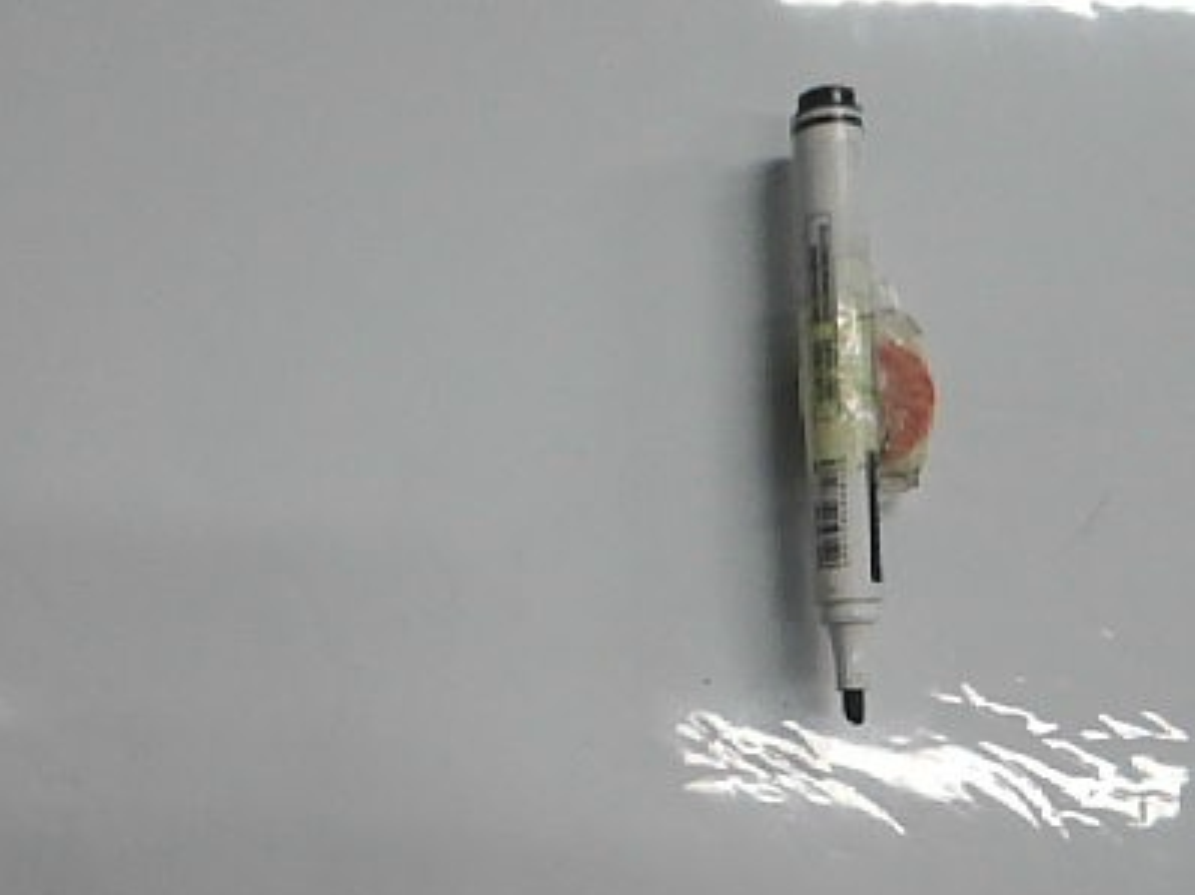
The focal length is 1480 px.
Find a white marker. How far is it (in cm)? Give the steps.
Position in the image: (830, 133)
Edges: (821, 88), (860, 723)
Span in the image = √((860 − 821)² + (723 − 88)²) = 636 px
Physical span ≈ 13.7 cm
Distance from the camera = focal length × physical span / span in the image = 1480 × 13.7 / 636 = 31.9 cm
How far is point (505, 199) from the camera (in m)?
0.342
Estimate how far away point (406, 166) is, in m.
0.342
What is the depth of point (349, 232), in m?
0.343
